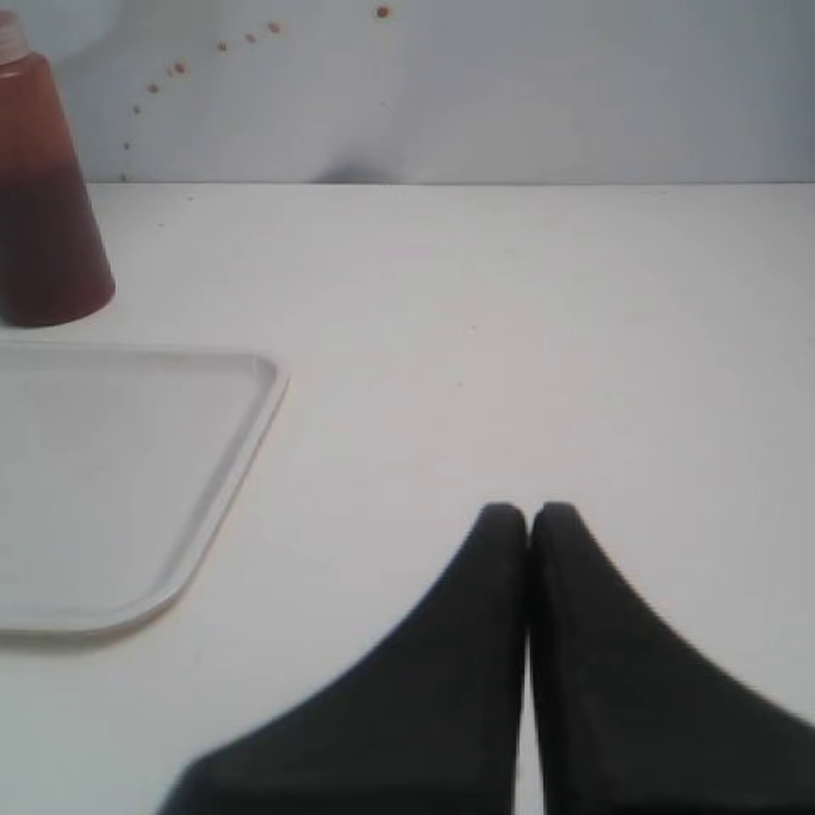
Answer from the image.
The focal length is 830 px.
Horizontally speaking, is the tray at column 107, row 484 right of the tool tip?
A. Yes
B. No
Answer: B. No
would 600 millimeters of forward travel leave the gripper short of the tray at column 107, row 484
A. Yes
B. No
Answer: B. No
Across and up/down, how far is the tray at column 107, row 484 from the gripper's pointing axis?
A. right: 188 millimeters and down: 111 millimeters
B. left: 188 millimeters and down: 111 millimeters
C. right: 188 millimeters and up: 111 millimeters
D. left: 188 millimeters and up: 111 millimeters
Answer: B. left: 188 millimeters and down: 111 millimeters
